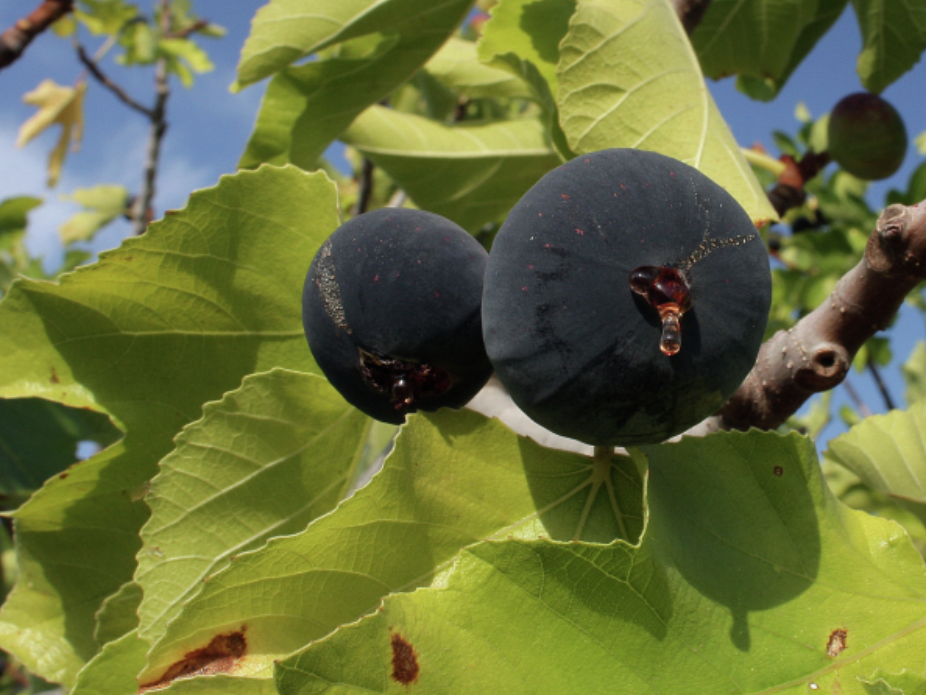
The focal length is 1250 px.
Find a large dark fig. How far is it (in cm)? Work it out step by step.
Location: (625, 296)
Endpoints: (560, 433), (688, 165)
Apparent span = sqrt((688 - 560)^2 + (433 - 165)^2) = 297 px
Actual span ≈ 4.6 cm
Distance = focal length * actual span / apparent span = 1250 * 4.6 / 297 = 19.4 cm
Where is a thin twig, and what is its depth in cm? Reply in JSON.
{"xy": [159, 108], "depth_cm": 77.1}
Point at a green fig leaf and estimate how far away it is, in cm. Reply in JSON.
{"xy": [385, 546], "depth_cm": 22.1}
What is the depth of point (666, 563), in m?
0.211
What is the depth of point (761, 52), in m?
0.422
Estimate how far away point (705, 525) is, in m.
0.221
